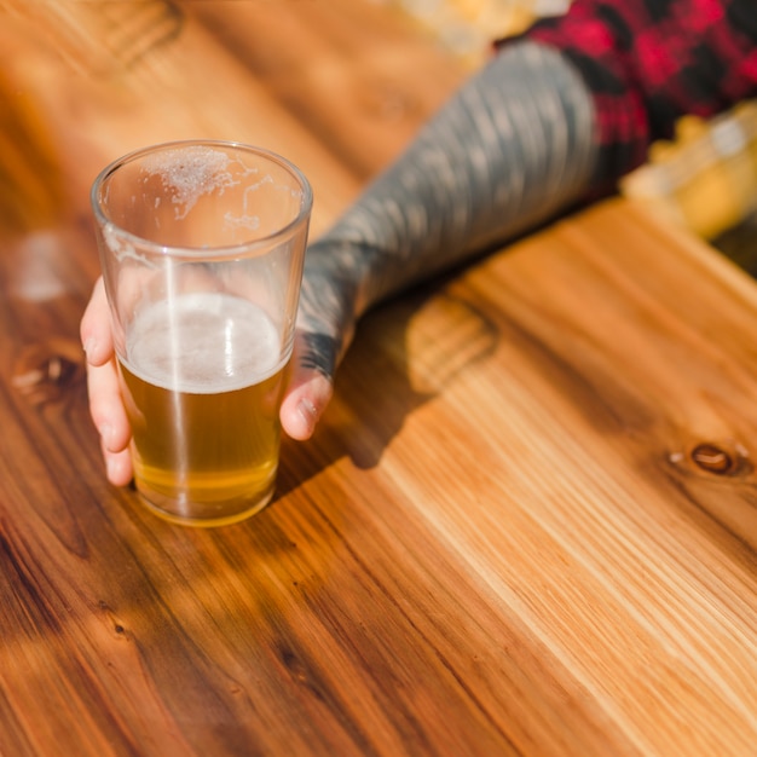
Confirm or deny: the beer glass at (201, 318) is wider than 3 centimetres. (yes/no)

yes

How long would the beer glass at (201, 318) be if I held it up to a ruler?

approx. 15.0 centimetres

